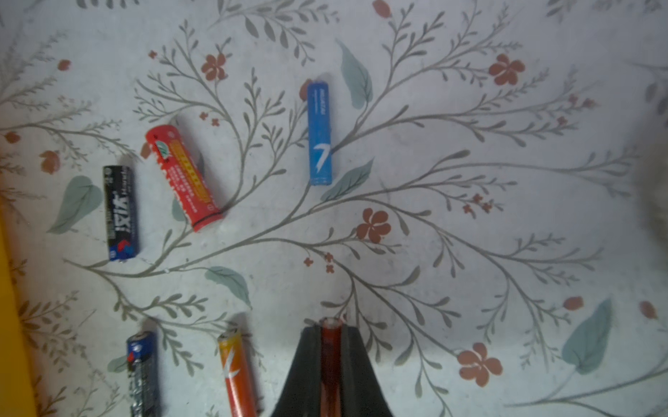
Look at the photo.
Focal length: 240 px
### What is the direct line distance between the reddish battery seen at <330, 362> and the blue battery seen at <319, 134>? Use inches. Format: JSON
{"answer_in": 3.3}

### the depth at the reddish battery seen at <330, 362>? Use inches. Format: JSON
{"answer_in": 3.2}

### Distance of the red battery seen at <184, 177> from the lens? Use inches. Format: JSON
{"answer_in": 4.2}

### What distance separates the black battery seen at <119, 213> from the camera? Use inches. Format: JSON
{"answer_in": 4.4}

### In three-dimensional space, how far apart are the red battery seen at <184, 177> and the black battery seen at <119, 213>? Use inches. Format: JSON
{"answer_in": 1.5}

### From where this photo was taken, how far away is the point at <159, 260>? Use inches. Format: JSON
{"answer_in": 4.7}

